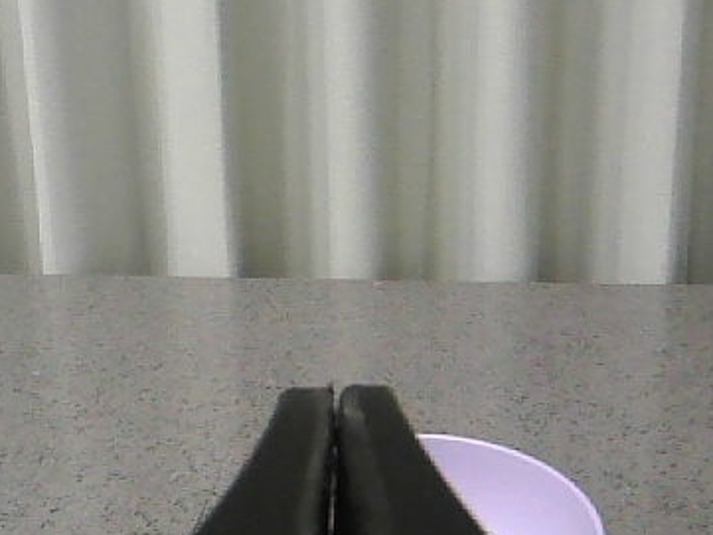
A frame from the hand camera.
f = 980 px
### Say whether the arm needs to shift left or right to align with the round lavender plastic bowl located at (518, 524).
right

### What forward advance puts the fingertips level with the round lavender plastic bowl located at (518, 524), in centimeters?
23.4

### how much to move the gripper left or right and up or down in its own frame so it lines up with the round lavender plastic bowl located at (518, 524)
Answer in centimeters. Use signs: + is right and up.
(7.7, -19.8)

